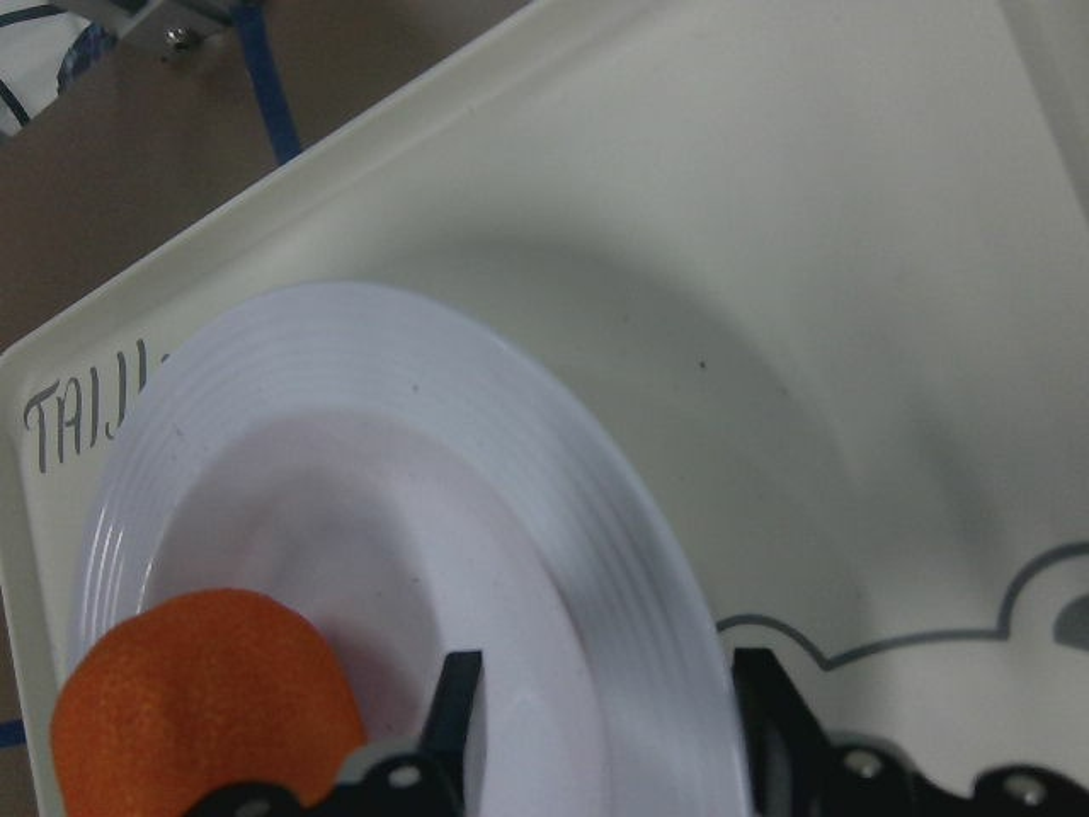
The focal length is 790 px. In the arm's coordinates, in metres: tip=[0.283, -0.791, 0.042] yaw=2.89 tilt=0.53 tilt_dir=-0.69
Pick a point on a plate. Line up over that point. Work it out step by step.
Plate: pixel (349, 455)
Spot straight below the gripper: (626, 681)
Error right in the image ≈ -0.080 m
Error up in the image ≈ 0.052 m
Image right, in the arm's axes = (cos(yaw), sin(yaw)) = (cos(2.89), sin(2.89)) = (-0.969, 0.249)
Image up, in the arm's axes = (-sin(yaw), cos(yaw)) = (-0.249, -0.969)
Move = error right × image right + error up × image up = -0.080 × (-0.969, 0.249) + 0.052 × (-0.249, -0.969) = (0.065, -0.070) m
Goal = tip + move = (0.283, -0.791) + (0.065, -0.070) = (0.348, -0.861) m
Length of the move = √(0.065² + (-0.070)²) = 0.096 m
Already lined up (within 0.02 m)? 0.096 ≥ 0.02, so no
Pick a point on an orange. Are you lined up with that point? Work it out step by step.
Orange: pixel (216, 688)
Spot straight below the gripper: (626, 681)
Error right in the image ≈ -0.088 m
Error up in the image ≈ -0.003 m
Image right, in the arm's axes = (cos(yaw), sin(yaw)) = (cos(2.89), sin(2.89)) = (-0.969, 0.249)
Image up, in the arm's axes = (-sin(yaw), cos(yaw)) = (-0.249, -0.969)
Move = error right × image right + error up × image up = -0.088 × (-0.969, 0.249) + (-0.003) × (-0.249, -0.969) = (0.086, -0.019) m
Goal = tip + move = (0.283, -0.791) + (0.086, -0.019) = (0.369, -0.810) m
Length of the move = √(0.086² + (-0.019)²) = 0.088 m
Lined up (within 0.02 m)? 0.088 ≥ 0.02, so no
